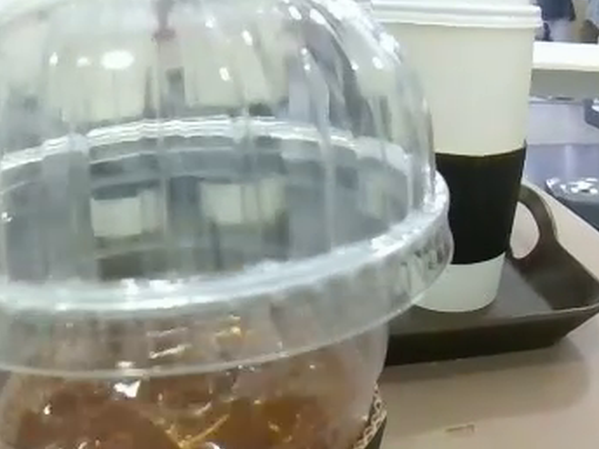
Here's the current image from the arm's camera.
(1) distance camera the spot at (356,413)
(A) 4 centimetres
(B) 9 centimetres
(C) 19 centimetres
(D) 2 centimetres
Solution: B
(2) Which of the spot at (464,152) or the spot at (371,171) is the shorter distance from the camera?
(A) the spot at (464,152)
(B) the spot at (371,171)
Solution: B
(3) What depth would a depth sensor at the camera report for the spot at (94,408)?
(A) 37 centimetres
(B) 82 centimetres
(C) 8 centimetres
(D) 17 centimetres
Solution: C
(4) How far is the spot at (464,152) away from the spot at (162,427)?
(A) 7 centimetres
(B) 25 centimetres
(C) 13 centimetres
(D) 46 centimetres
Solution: B
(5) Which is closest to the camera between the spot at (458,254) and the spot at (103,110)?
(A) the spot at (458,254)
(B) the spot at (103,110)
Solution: B
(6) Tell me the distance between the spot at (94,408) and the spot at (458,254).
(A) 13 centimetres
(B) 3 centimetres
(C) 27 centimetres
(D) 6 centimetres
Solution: C
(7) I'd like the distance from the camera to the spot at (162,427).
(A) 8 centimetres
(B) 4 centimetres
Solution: A
